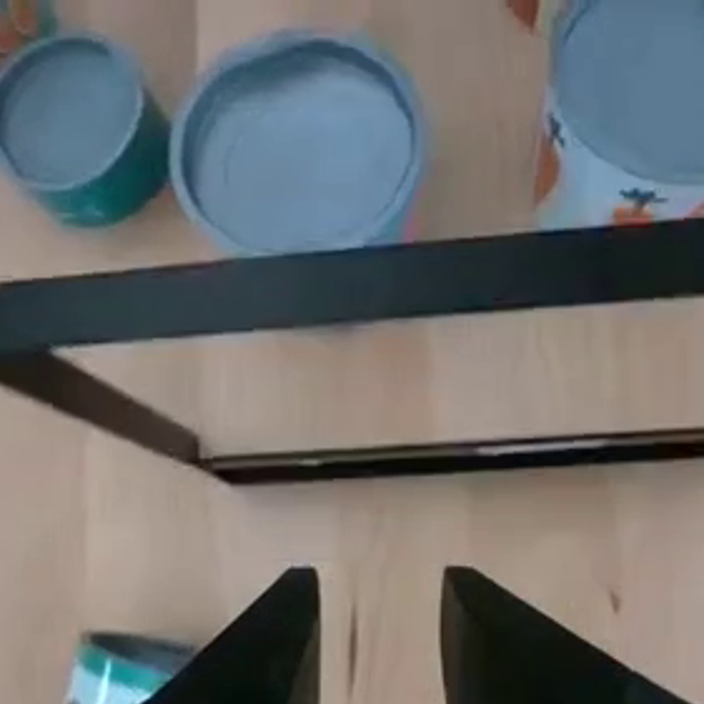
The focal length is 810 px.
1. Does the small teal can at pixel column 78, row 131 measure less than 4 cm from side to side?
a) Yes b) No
b
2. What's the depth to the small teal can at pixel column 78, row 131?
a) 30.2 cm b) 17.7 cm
a
